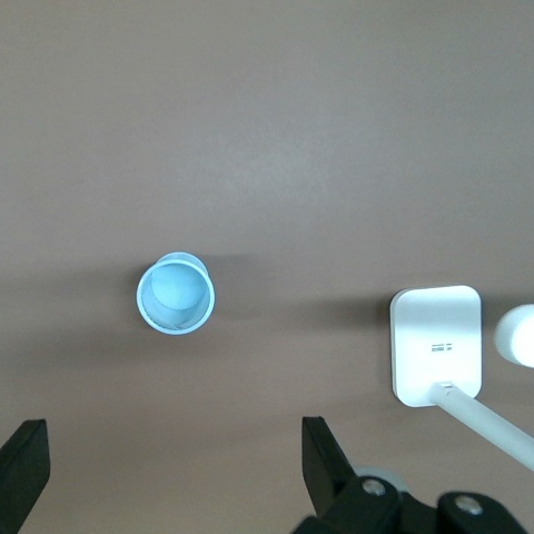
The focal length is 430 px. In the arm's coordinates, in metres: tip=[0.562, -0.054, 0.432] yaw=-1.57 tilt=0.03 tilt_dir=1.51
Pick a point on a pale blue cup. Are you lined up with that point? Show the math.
Pale blue cup: at (175, 289)
Where the gripper would land: (201, 277)
Offset right in the image ≈ -0.036 m
Offset up in the image ≈ -0.017 m
Image right, in the arm's axes = (cos(yaw), sin(yaw)) = (cos(-1.57), sin(-1.57)) = (0.001, -1.000)
Image up, in the arm's axes = (-sin(yaw), cos(yaw)) = (1.000, 0.001)
Move = offset right × image right + offset up × image up = -0.036 × (0.001, -1.000) + (-0.017) × (1.000, 0.001) = (-0.017, 0.036) m
New position = tip + move = (0.562, -0.054) + (-0.017, 0.036) = (0.545, -0.018) m
Length of the move = √((-0.017)² + 0.036²) = 0.040 m
Lined up (within 0.02 m)? 0.040 ≥ 0.02, so no
